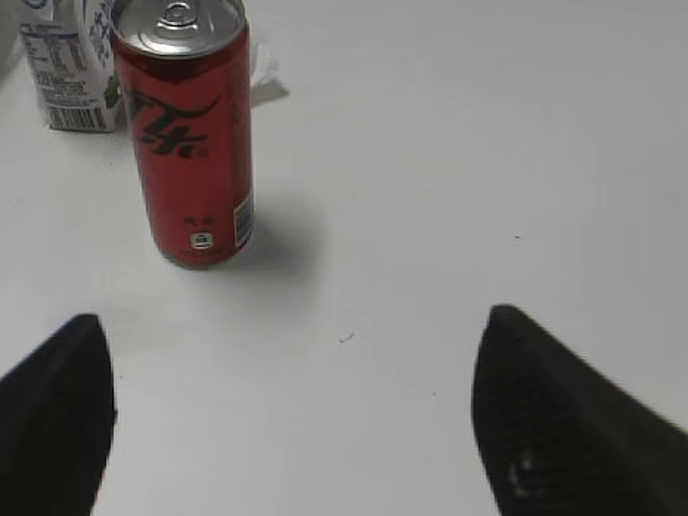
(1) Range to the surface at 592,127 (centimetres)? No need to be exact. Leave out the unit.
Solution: 47
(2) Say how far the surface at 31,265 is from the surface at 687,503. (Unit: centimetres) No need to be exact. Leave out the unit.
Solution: 36
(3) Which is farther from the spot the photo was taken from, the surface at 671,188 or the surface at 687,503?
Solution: surface at 671,188
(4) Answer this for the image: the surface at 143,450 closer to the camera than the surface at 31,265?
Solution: yes
